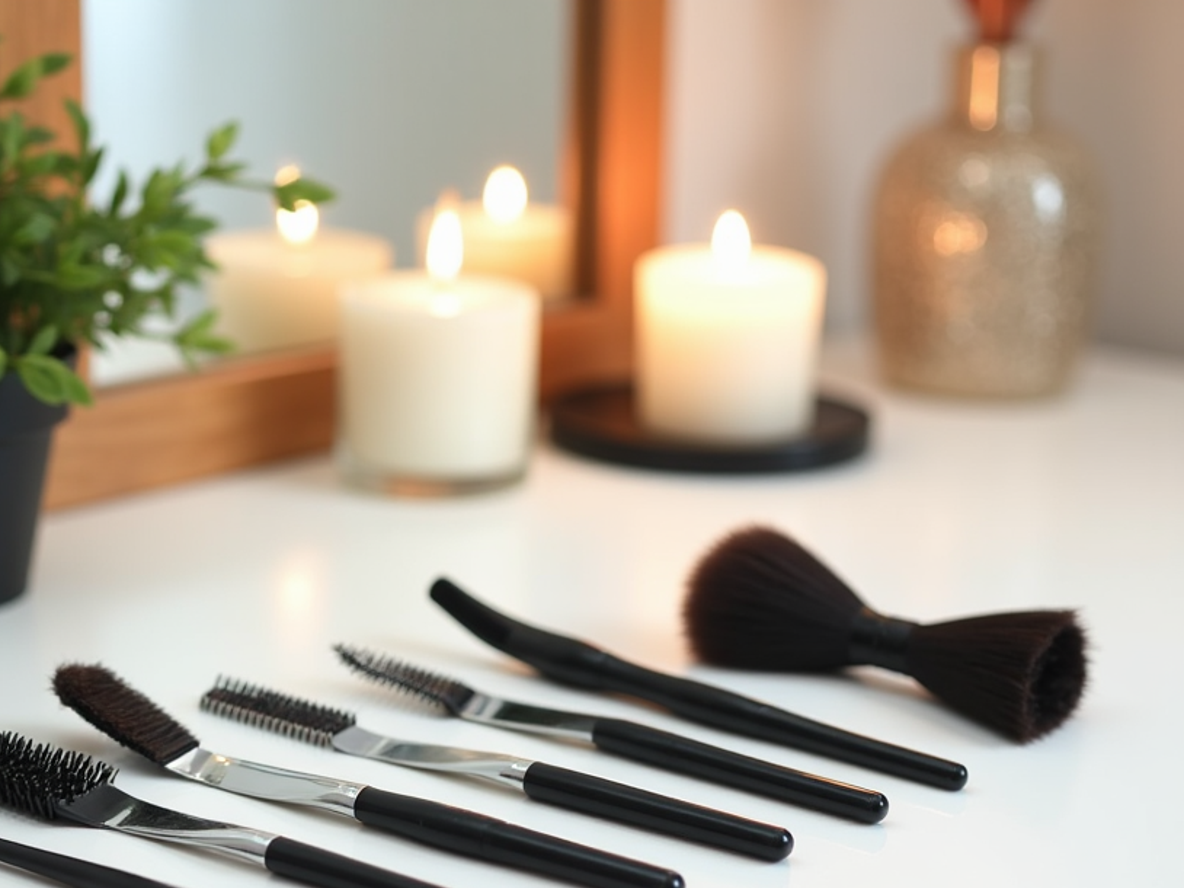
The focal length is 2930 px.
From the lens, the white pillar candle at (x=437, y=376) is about 0.95 m away.
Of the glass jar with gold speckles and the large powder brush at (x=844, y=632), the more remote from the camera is the glass jar with gold speckles.
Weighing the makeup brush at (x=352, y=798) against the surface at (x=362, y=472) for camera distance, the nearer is the makeup brush at (x=352, y=798).
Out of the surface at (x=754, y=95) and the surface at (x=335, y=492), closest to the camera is the surface at (x=335, y=492).
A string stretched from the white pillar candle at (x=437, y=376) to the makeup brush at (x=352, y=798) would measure 0.29 m.
